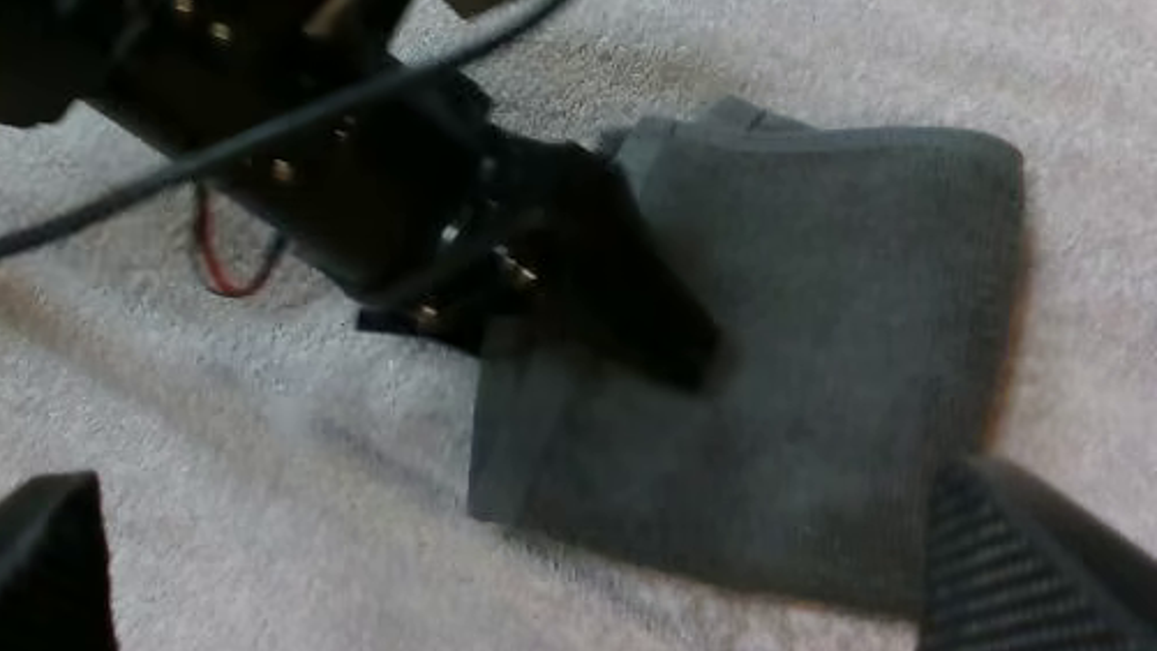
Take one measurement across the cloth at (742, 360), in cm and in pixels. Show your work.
Real size ≈ 15.0 cm
Edge pixels: (702, 578), (788, 120)
Size in the image = √((788 − 702)² + (578 − 120)²) = 466 px
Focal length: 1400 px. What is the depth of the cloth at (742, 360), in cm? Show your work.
Depth = focal length × real size ÷ size in the image = 1400 × 15.0 ÷ 466 = 45.1 cm
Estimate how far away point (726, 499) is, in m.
0.40
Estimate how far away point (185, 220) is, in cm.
52.7
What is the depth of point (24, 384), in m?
0.51
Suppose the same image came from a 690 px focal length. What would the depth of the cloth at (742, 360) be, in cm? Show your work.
Depth = focal length × real size ÷ size in the image = 690 × 15.0 ÷ 466 = 22.2 cm
